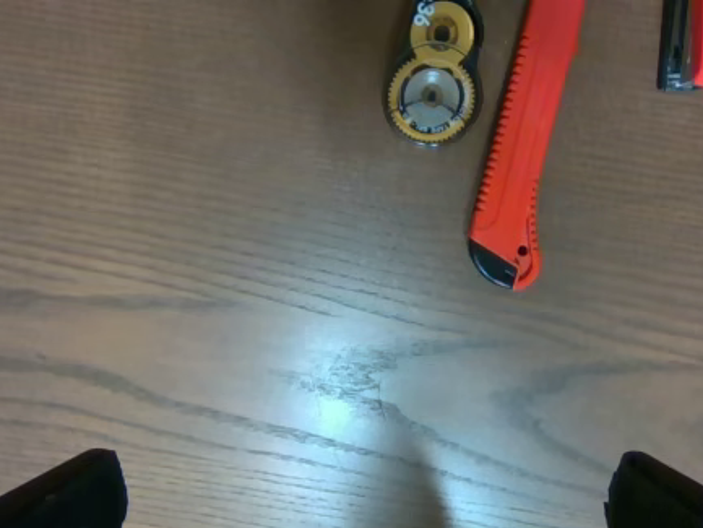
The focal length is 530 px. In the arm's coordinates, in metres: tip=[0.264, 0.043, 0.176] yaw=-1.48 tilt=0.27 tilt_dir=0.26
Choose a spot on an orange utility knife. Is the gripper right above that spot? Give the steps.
Orange utility knife: pixel (504, 229)
Spot straight below the gripper: (374, 290)
Offset right in the image ≈ 0.062 m
Offset up in the image ≈ 0.033 m
Image right, in the arm's axes = (cos(yaw), sin(yaw)) = (cos(-1.48), sin(-1.48)) = (0.091, -0.996)
Image up, in the arm's axes = (-sin(yaw), cos(yaw)) = (0.996, 0.091)
Move = offset right × image right + offset up × image up = 0.062 × (0.091, -0.996) + 0.033 × (0.996, 0.091) = (0.039, -0.059) m
Target = tip + move = (0.264, 0.043) + (0.039, -0.059) = (0.303, -0.016) m
Distance to move = √(0.039² + (-0.059)²) = 0.071 m
Lined up (within 0.02 m)? 0.071 ≥ 0.02, so no
